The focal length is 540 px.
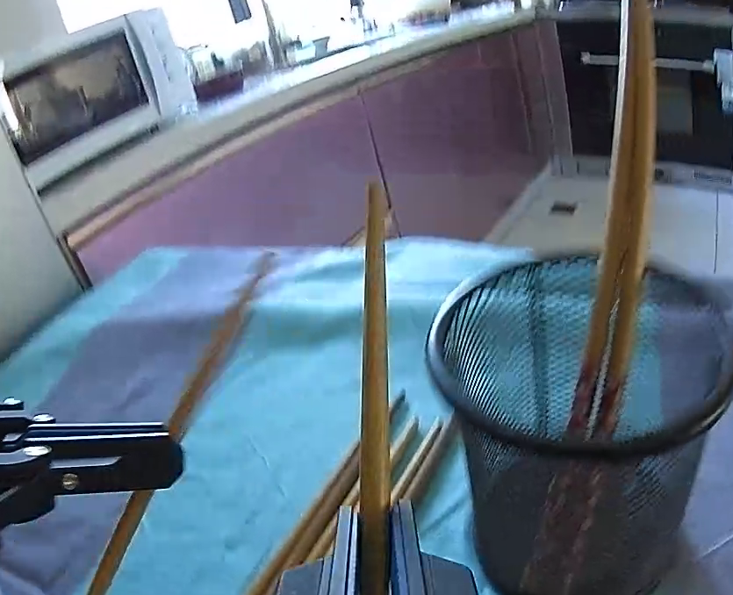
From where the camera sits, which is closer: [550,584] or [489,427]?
[489,427]

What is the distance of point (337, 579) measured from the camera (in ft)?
0.275

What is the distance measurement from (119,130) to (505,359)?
886mm

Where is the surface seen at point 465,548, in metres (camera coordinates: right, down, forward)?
(0.037, 0.090, 0.180)

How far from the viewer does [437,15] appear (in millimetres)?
1794

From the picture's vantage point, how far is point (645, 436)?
0.099 meters

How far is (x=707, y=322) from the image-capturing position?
0.131 metres

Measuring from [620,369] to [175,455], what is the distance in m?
0.136

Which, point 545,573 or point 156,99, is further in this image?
point 156,99

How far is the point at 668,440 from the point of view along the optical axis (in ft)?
0.319

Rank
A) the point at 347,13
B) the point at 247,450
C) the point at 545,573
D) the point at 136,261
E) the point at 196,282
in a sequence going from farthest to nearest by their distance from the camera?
the point at 347,13, the point at 136,261, the point at 196,282, the point at 247,450, the point at 545,573

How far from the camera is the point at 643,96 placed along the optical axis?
143 mm

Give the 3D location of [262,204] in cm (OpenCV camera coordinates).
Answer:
(-17.3, -15.8, 88.9)

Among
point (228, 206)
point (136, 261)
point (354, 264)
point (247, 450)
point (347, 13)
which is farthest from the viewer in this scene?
point (347, 13)

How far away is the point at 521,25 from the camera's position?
6.163 ft

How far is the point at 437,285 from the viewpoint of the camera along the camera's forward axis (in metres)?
0.324

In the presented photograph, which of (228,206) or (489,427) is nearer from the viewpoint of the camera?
(489,427)

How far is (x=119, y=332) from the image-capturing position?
39.0 cm

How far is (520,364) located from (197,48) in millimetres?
1481

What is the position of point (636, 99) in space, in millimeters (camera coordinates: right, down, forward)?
(81, -64, 144)

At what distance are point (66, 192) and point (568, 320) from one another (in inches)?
27.71

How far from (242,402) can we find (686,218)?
1.953m

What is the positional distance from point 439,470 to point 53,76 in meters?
0.868
